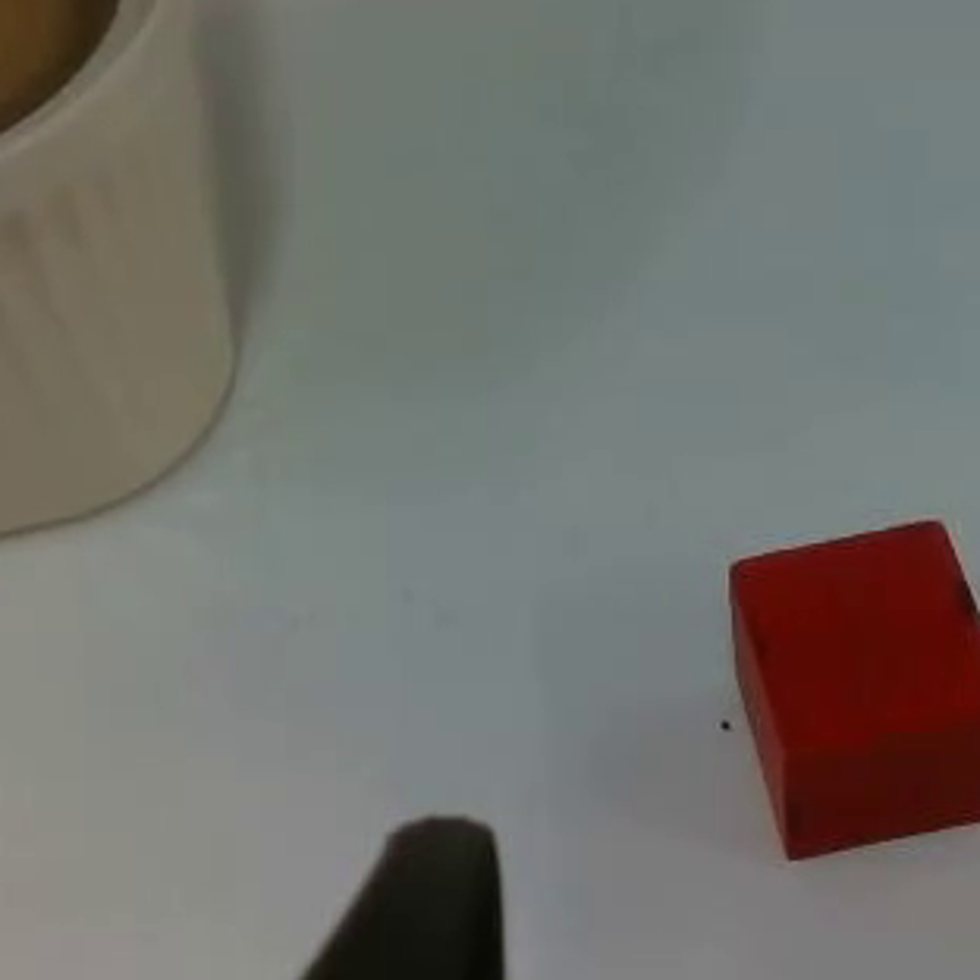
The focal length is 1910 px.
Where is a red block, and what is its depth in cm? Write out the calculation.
Position in the image: (877, 695)
Opposite edges: (845, 541), (905, 834)
Size in pixels = sqrt((905 - 845)**2 + (834 - 541)**2) = 299 px
Physical size ~ 6.5 cm
Depth = focal length * physical size / size in pixels = 1910 * 6.5 / 299 = 41.5 cm
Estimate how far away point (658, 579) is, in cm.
47.9
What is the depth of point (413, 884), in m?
0.103
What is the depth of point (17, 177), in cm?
41.0
